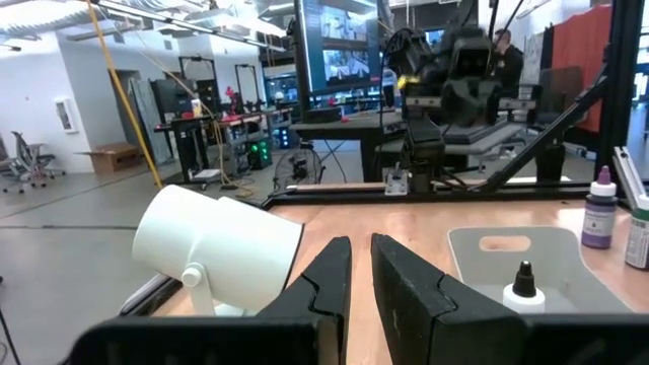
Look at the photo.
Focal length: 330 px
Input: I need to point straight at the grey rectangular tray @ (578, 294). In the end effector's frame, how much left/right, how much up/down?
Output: right by 26.3 centimeters; down by 17.7 centimeters
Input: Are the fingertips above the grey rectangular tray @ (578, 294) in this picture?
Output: yes
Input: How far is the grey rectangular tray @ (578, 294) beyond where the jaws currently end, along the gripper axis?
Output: 19.7 centimeters
